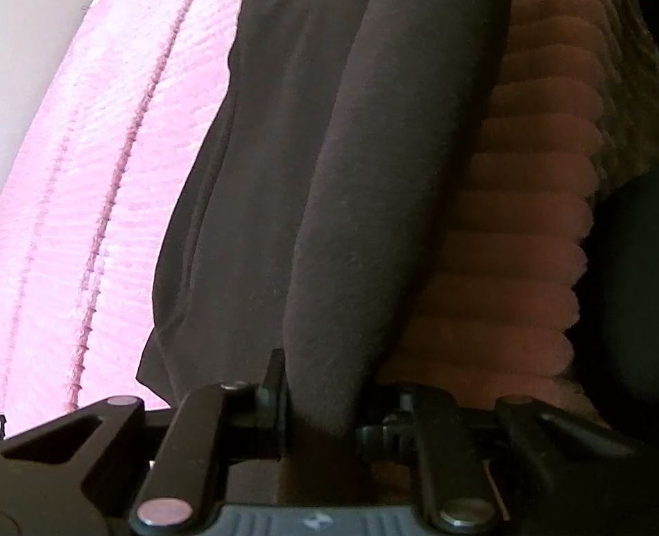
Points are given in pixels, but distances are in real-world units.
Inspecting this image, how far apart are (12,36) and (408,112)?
1456mm

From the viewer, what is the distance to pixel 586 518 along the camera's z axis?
0.059m

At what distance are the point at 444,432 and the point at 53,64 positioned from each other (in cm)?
150.1

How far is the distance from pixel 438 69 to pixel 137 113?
1.638 feet

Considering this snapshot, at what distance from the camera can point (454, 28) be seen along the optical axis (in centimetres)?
11.5

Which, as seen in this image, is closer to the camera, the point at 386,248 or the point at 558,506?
the point at 558,506

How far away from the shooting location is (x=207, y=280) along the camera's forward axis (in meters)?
0.271

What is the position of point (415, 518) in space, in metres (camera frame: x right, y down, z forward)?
(0.012, 0.034, 0.064)

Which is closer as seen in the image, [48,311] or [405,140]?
[405,140]

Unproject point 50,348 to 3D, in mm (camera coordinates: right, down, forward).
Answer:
(-301, 89, 504)

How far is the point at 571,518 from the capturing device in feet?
0.195

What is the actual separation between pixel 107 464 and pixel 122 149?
515 mm

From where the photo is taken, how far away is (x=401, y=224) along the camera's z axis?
11.9cm

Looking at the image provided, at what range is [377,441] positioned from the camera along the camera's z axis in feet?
0.341

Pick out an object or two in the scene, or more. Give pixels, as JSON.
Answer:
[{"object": "dark brown garment", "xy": [327, 129]}, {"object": "pink bed", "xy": [105, 88]}]

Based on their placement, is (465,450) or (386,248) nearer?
(465,450)

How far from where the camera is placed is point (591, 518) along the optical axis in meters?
0.059

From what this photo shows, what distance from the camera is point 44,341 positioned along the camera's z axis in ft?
1.734
